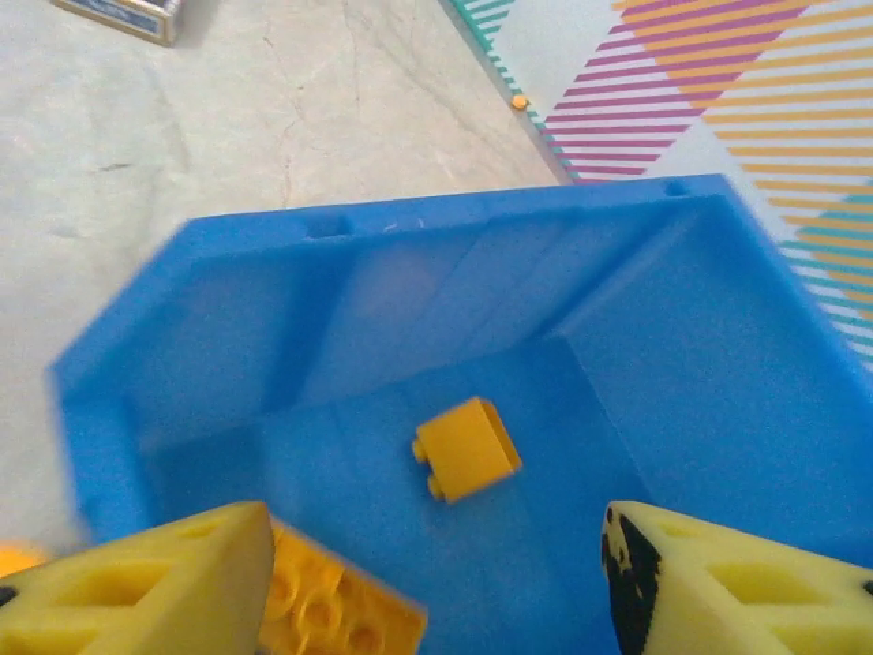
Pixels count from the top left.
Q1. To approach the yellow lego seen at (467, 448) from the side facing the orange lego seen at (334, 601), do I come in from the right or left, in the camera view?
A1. left

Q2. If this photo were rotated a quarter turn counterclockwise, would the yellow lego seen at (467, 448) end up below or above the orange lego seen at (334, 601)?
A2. above

